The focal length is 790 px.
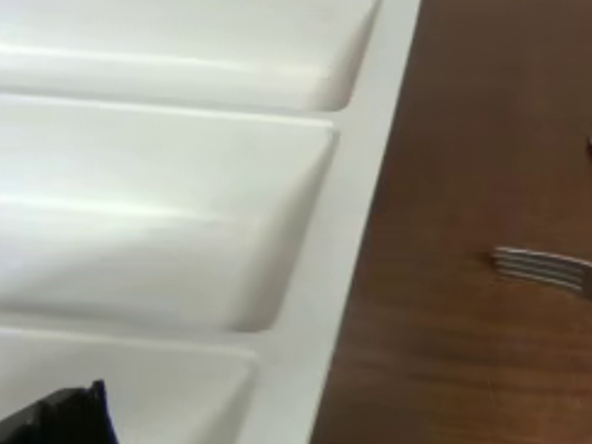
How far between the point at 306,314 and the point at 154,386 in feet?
0.157

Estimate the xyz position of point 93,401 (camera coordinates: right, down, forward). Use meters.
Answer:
(-0.022, 0.021, 0.102)

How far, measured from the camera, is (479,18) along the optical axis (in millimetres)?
434

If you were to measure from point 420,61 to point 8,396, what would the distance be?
0.246 metres

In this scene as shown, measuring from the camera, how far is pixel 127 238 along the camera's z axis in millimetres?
339

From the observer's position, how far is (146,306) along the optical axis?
0.314 meters

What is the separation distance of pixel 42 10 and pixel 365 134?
20.7cm

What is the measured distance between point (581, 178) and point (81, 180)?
0.210 m

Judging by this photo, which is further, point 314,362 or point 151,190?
point 151,190

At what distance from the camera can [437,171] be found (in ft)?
1.139

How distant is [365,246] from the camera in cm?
32.2

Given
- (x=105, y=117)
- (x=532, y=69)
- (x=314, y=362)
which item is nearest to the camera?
(x=314, y=362)

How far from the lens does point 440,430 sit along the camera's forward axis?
0.261m

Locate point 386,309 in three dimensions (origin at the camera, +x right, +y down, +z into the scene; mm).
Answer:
(35, 32, 298)

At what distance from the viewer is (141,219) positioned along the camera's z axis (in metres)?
0.345

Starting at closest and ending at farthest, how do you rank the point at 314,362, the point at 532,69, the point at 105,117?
the point at 314,362
the point at 105,117
the point at 532,69

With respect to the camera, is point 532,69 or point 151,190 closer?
point 151,190

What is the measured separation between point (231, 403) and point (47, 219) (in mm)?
151

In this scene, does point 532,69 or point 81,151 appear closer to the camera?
point 81,151

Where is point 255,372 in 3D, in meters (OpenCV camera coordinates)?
(-0.009, 0.041, 0.230)

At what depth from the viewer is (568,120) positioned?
0.361 metres

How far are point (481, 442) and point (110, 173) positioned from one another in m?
0.183

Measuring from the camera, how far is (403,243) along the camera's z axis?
321 mm
